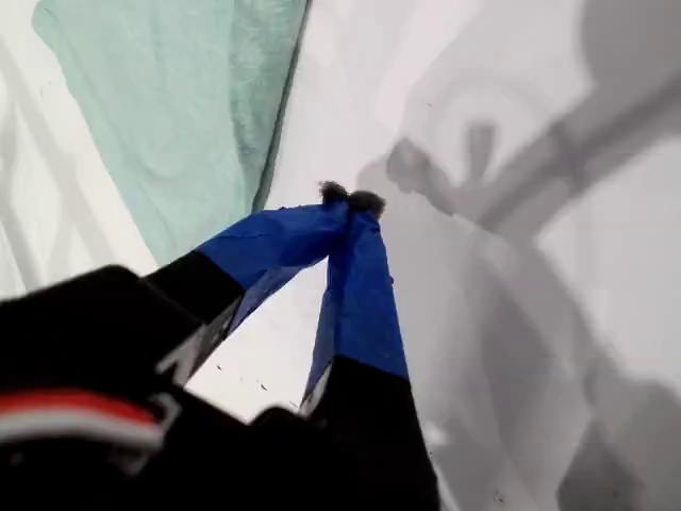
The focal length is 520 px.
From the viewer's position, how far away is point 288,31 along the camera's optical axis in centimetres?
20.1

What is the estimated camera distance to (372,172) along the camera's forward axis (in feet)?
0.62

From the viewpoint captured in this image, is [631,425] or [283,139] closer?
[631,425]

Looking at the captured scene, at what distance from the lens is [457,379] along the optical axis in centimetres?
18.2

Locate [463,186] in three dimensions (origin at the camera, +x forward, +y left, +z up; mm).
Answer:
(165, -40, 22)

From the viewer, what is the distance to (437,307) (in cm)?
18.2

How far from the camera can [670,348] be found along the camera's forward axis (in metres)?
0.13

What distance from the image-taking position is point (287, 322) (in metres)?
0.24

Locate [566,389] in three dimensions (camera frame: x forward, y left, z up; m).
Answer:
(0.156, -0.068, -0.040)

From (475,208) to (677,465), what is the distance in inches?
3.47

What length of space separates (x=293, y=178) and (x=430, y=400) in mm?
104

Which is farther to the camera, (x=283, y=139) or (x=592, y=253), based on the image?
(x=283, y=139)

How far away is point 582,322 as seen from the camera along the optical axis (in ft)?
0.49

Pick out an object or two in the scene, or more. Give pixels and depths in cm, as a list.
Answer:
- white table [596,320]: 14.6 cm

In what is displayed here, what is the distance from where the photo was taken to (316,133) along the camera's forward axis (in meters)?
0.20

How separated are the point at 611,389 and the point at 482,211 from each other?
62mm

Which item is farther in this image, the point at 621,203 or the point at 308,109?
the point at 308,109

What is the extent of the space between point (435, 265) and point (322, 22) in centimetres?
9.7
